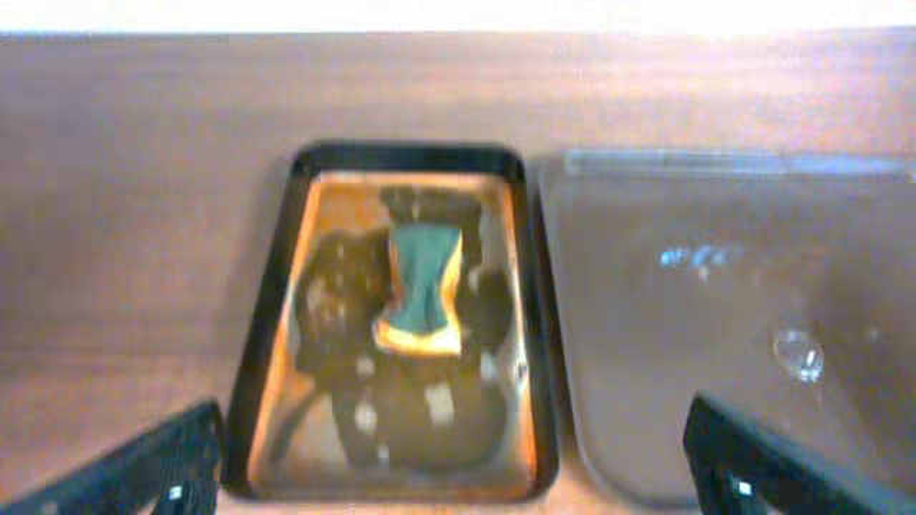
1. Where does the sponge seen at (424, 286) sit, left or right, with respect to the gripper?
Left.
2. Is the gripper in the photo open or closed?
Open
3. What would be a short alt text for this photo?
Blurry gripper view of two trays on a wooden surface
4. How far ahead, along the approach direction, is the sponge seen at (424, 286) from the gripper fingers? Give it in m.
About 0.21 m.
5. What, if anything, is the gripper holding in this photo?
Nothing
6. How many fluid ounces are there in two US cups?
16 fluid ounces
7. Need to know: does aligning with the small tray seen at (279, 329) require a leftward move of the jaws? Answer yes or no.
Yes.
